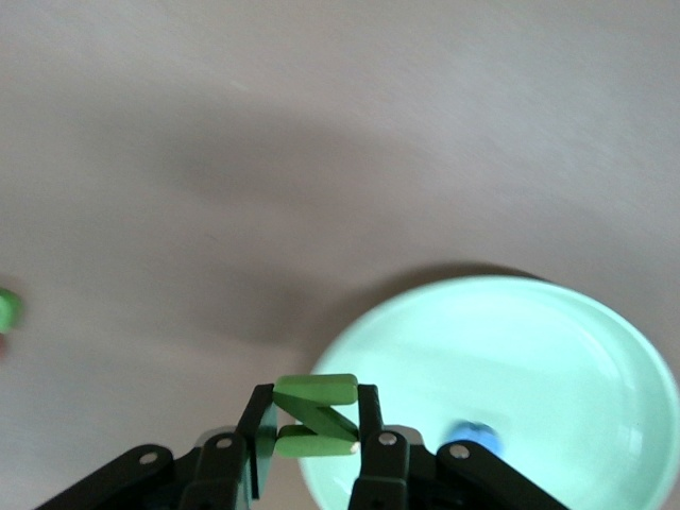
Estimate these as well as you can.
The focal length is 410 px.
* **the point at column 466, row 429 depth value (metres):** 0.240
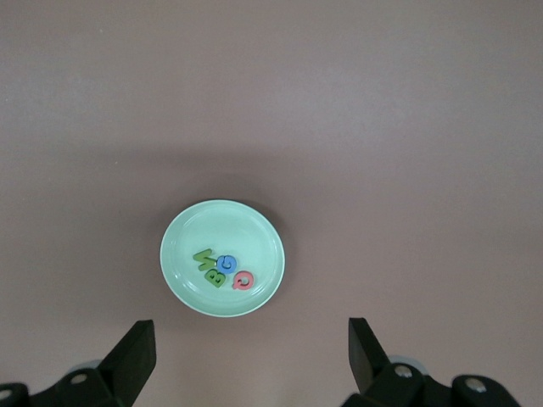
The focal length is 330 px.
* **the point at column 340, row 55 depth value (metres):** 0.472
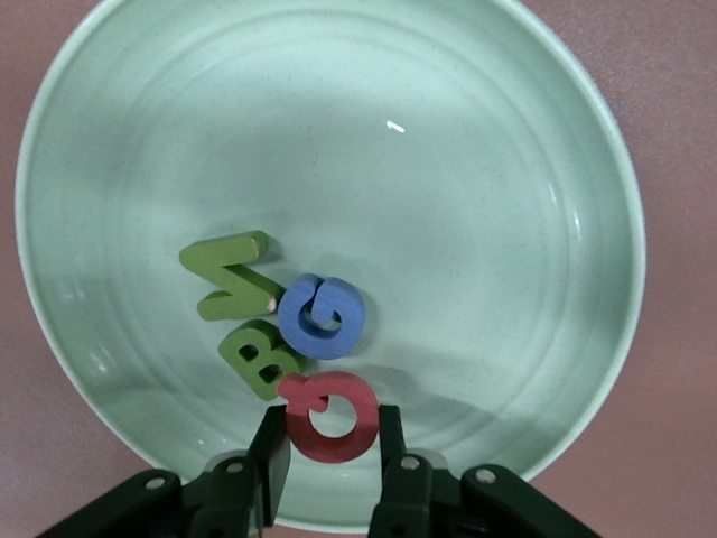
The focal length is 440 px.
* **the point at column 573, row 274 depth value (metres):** 0.138
